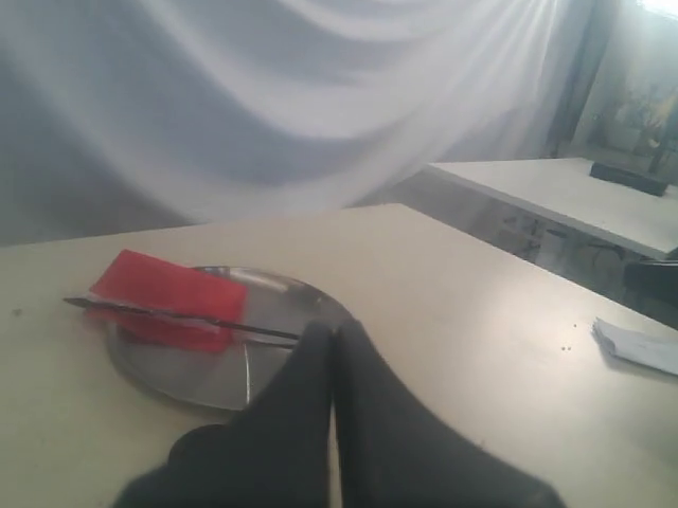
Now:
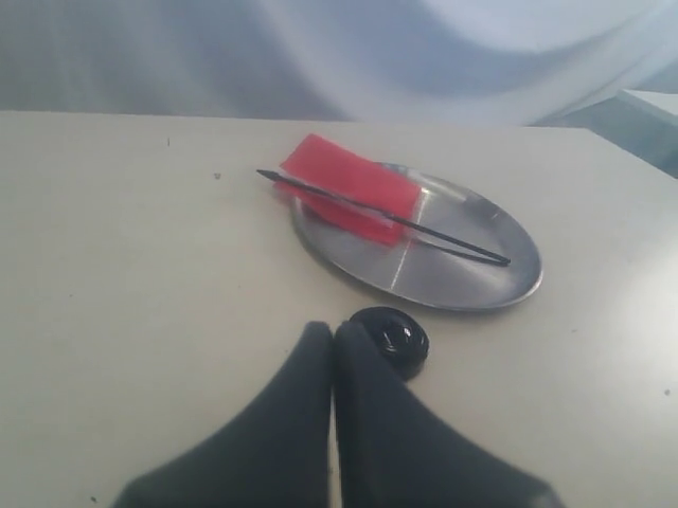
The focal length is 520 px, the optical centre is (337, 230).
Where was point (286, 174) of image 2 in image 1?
[97, 297]
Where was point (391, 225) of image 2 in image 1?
[218, 331]
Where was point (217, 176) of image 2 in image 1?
[17, 312]
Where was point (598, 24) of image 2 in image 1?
[397, 111]
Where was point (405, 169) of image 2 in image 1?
[226, 270]
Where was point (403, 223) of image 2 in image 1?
[229, 327]
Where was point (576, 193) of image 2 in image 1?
[394, 264]
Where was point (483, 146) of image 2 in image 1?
[308, 233]
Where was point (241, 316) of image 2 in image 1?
[44, 475]
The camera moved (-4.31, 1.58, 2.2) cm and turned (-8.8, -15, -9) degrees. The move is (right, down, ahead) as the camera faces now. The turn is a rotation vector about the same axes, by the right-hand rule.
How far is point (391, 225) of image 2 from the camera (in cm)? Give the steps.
Same point in image 1: (218, 331)
Lens distortion: small
Corrected for the turn = (218, 331) rotated by (8.8, 15, 9) degrees = (349, 240)
Disparity in x = 349 - 391 = -42 px
Pixels from centre = 349 - 337 = 12 px
Depth = (focal length · move right - pixels from centre · move ahead) / disparity = (520 · (-4.31) - 12 · 2.2) / (-42) = (-2241.2 - 26.4) / (-42) = -2267.6 / (-42) = 54.0 cm
